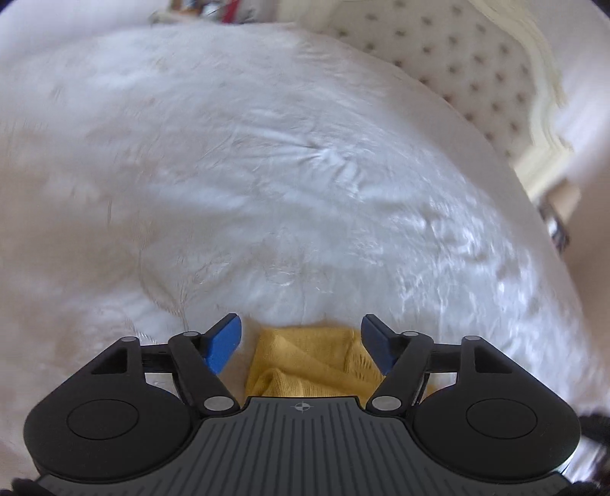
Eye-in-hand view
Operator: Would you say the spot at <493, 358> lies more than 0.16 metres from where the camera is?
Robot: no
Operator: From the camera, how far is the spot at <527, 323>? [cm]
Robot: about 40.7 centimetres
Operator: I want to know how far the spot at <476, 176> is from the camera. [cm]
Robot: about 81.9 centimetres
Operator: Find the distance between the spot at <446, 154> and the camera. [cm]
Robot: about 78.6 centimetres
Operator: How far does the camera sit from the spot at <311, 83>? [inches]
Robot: about 23.0 inches
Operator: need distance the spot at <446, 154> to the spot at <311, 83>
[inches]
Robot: about 19.4 inches
